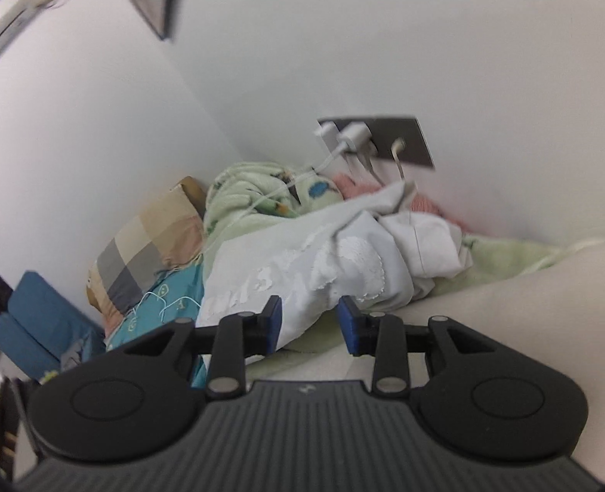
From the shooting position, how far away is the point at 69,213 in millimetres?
1040

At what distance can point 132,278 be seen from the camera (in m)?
1.037

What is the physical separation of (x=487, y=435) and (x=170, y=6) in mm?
1051

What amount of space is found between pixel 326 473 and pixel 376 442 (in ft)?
0.036

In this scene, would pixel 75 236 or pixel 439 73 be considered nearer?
pixel 439 73

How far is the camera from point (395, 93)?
33.9 cm

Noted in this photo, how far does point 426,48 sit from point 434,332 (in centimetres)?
31.5

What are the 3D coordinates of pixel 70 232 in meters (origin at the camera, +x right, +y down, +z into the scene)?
(-1.148, -0.051, 1.075)

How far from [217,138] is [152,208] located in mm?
428

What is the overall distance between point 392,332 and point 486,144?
1.021 feet

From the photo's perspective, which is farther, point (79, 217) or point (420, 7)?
point (79, 217)

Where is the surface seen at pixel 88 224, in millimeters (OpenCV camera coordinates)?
(-1039, -91, 1101)

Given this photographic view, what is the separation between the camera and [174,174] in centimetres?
118.9

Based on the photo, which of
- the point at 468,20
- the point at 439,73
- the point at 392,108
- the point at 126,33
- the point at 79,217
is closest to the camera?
the point at 468,20

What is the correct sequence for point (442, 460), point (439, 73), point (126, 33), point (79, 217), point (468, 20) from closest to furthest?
1. point (442, 460)
2. point (468, 20)
3. point (439, 73)
4. point (126, 33)
5. point (79, 217)

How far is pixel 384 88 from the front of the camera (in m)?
0.348

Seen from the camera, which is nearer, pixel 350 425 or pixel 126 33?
pixel 350 425

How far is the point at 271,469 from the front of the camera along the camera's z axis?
3.6 cm

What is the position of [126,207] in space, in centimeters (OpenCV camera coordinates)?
(-82.6, -17.3, 115.2)

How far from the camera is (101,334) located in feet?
4.281

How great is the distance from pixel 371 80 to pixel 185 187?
1043 millimetres

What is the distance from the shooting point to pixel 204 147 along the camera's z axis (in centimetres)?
119.5

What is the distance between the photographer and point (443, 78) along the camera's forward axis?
26.0 cm
